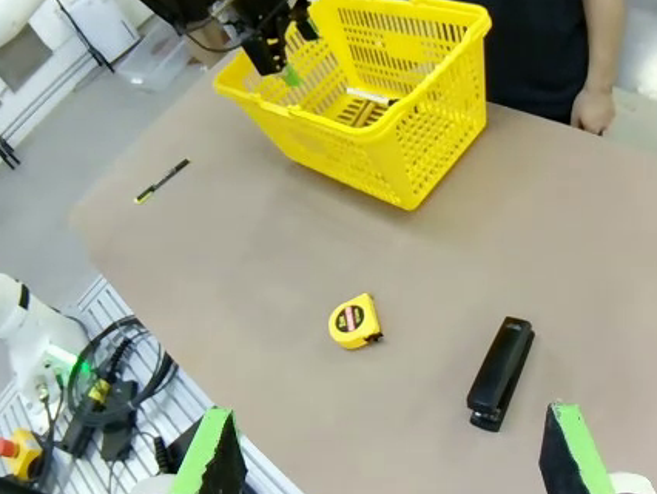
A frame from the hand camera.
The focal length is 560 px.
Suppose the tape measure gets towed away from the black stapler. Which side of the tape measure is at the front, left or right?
left
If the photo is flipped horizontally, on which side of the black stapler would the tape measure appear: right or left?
right
